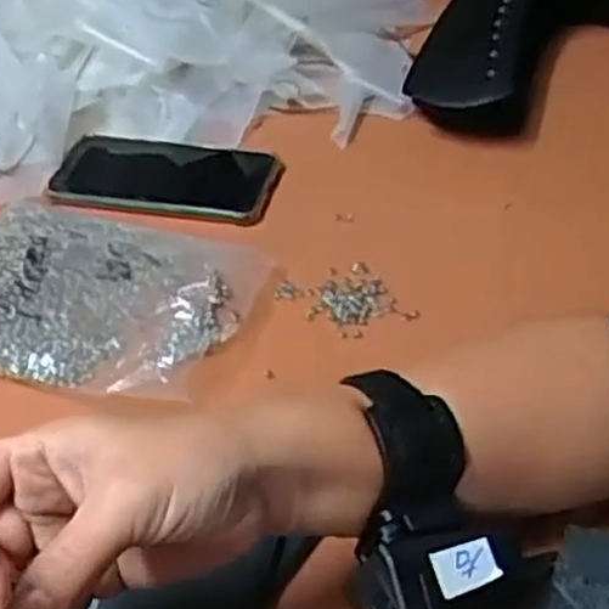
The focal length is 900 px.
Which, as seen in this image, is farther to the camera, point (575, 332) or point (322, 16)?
point (322, 16)

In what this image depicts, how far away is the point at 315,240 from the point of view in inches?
26.17

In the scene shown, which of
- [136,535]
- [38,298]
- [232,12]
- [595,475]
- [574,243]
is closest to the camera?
[136,535]

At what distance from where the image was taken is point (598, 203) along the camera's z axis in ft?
2.12

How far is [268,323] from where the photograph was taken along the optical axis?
21.42 inches

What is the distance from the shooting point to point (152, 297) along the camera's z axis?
1.849ft

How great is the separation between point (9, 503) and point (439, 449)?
0.16 metres

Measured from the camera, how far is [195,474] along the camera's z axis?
0.971 ft

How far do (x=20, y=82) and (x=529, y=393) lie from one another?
17.62 inches

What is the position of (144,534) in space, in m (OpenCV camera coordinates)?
(-0.053, 0.076, 0.286)

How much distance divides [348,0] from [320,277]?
24.7 cm

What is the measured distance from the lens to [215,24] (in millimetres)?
713

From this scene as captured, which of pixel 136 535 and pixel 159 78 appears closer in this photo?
pixel 136 535

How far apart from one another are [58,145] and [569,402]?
43.1 centimetres

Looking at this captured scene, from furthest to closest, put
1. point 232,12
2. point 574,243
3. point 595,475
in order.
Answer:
point 232,12, point 574,243, point 595,475

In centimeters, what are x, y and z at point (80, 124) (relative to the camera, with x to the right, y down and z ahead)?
(-17.3, -13.7, 70.0)

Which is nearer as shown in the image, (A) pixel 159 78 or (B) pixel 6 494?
(B) pixel 6 494

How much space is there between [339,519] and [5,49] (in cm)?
51.8

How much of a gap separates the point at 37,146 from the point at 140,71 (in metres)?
0.10

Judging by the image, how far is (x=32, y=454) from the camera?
305 mm

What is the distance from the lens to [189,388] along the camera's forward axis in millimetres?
492

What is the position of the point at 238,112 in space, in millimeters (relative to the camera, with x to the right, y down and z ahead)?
(-51, -144, 697)

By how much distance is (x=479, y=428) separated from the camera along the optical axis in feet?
1.32
